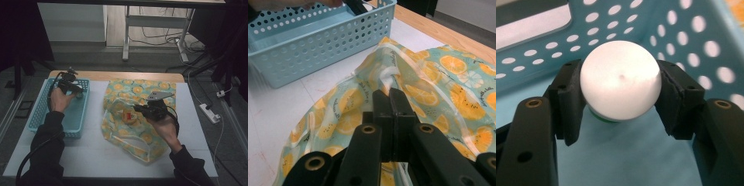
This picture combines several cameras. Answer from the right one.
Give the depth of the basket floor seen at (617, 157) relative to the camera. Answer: Its depth is about 0.144 m.
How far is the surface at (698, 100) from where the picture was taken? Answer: Roughly 0.081 m from the viewpoint.
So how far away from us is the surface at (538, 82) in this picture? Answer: 0.144 m or so.
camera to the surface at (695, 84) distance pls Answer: Its depth is about 0.084 m.
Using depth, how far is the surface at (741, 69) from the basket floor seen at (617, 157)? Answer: Best guess: 0.102 m.
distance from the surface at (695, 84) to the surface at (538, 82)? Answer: About 0.118 m, straight-line.
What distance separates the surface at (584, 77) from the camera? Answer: It's about 0.095 m away.
